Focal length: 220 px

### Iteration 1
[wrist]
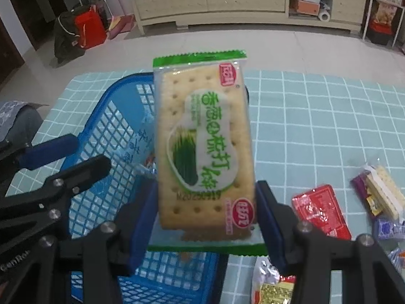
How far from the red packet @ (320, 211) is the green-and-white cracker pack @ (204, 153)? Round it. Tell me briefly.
Estimated: 20 cm.

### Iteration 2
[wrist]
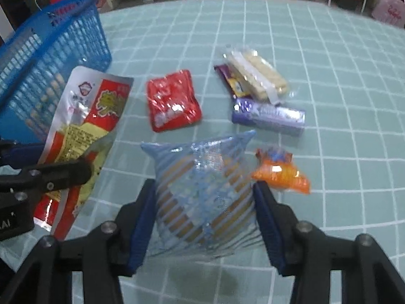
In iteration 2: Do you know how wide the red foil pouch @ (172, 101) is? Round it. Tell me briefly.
Roughly 6 cm.
